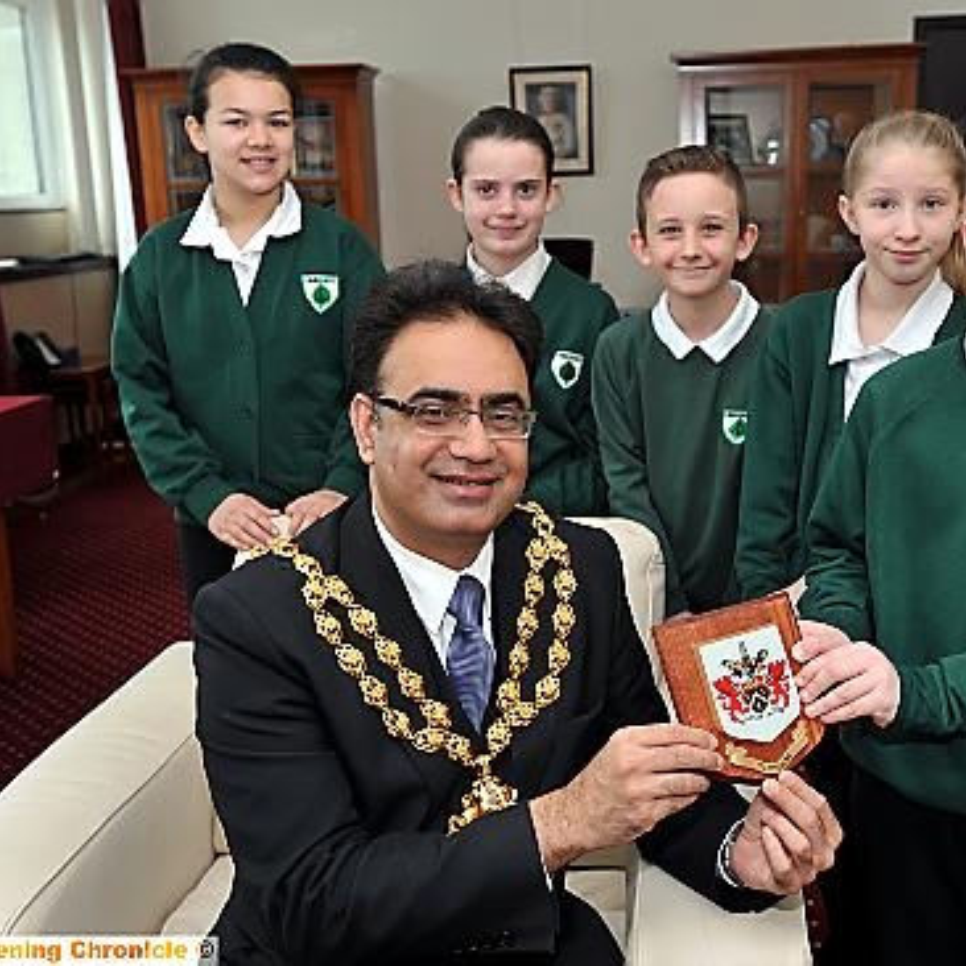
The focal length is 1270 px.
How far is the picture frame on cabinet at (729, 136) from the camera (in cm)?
622.7
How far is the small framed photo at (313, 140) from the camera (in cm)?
645.7
